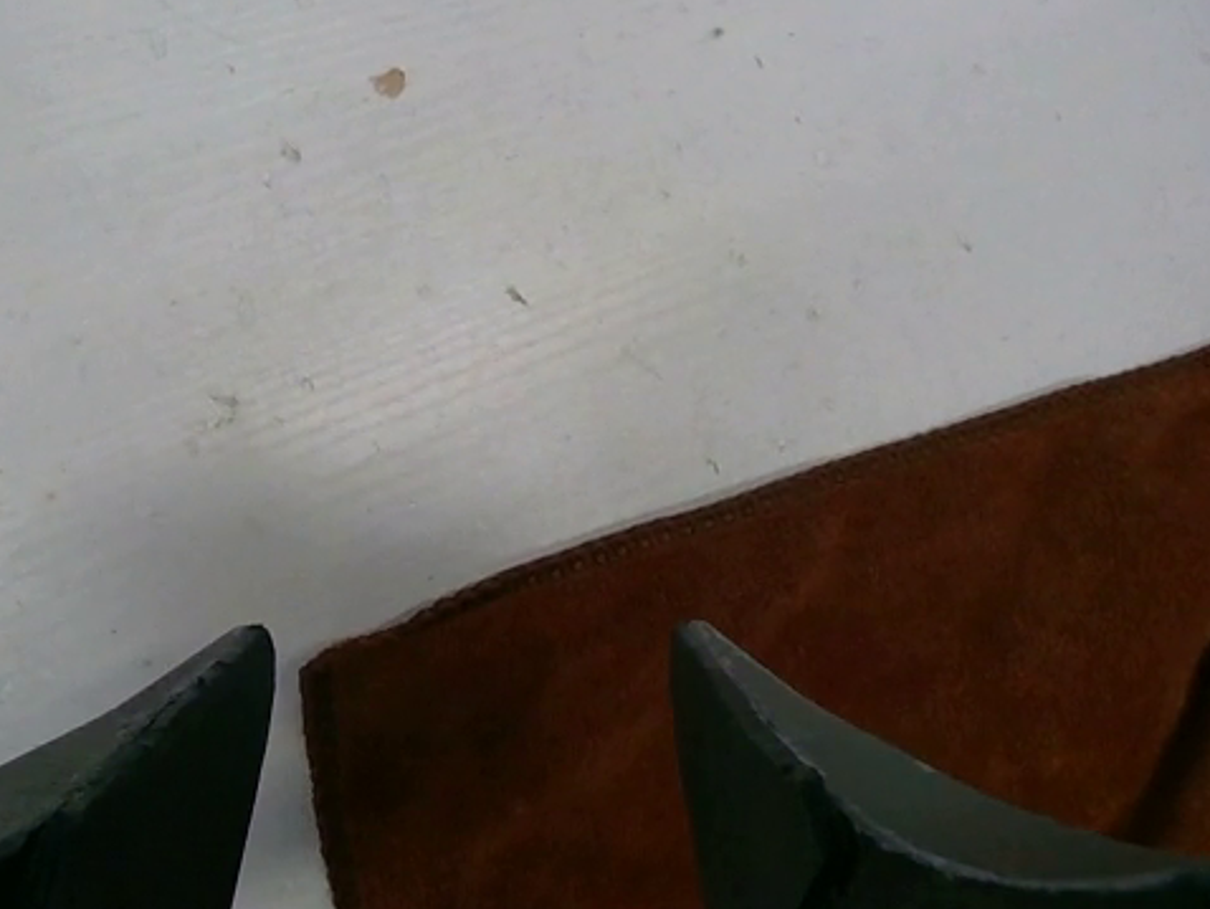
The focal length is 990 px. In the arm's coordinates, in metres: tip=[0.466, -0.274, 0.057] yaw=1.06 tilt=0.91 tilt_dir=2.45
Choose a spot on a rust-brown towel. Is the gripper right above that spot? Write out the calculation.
Rust-brown towel: pixel (1059, 593)
Where the gripper would land: (432, 614)
Offset right in the picture: about 0.140 m
Offset up in the picture: about 0.003 m
Picture right, in the arm's axes = (cos(yaw), sin(yaw)) = (cos(1.06), sin(1.06)) = (0.489, 0.872)
Picture up, in the arm's axes = (-sin(yaw), cos(yaw)) = (-0.872, 0.489)
Move = offset right * picture right + offset up * picture up = 0.140 * (0.489, 0.872) + 0.003 * (-0.872, 0.489) = (0.066, 0.124) m
Goal = tip + move = (0.466, -0.274) + (0.066, 0.124) = (0.532, -0.150) m
Length of the move = sqrt(0.066^2 + 0.124^2) = 0.140 m
Lined up (within 0.02 m)? 0.140 >= 0.02, so no
